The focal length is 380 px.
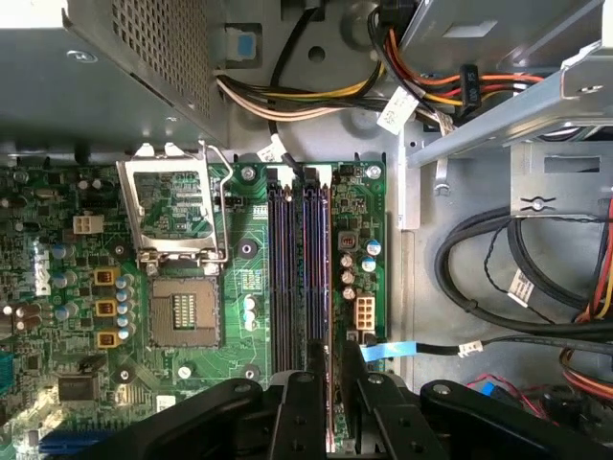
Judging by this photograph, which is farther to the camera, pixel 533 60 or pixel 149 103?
pixel 533 60

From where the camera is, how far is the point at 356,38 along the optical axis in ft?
0.73

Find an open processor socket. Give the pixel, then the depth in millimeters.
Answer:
[183,306], 222 millimeters

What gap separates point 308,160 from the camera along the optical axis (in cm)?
22.7

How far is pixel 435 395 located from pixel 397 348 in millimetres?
111

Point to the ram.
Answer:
(329, 288)

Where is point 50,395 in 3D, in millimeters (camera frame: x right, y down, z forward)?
(-156, 97, 226)

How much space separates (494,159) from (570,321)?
0.358 feet

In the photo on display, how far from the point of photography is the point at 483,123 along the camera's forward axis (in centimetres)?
12.1

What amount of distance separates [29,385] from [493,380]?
0.29 m

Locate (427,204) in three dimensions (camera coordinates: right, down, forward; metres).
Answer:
(0.074, -0.018, 0.234)

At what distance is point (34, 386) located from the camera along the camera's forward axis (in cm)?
22.6

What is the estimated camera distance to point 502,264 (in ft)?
0.77

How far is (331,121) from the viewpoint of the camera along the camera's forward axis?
22.7 cm

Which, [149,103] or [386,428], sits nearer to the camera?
[386,428]

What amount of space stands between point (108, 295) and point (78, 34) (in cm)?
17.7

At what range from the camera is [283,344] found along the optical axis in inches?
8.58

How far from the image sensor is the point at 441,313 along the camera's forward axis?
238mm

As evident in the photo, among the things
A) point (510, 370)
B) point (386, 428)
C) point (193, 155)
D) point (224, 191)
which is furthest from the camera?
point (510, 370)
